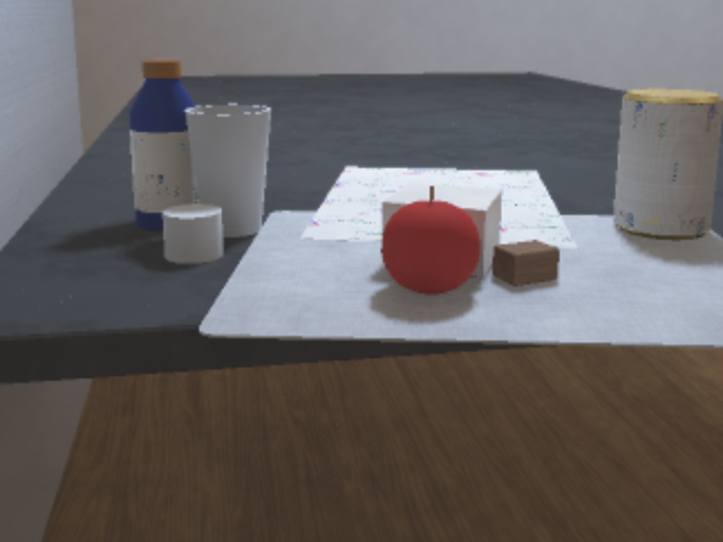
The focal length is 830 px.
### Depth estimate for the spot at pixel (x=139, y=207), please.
Close to 66.5cm.

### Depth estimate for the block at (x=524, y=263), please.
Close to 53.1cm.

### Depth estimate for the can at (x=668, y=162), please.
Close to 61.8cm.

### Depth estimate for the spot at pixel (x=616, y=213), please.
Close to 66.5cm.

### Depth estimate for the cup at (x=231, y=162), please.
Close to 61.7cm.

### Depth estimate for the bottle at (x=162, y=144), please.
Close to 64.2cm.

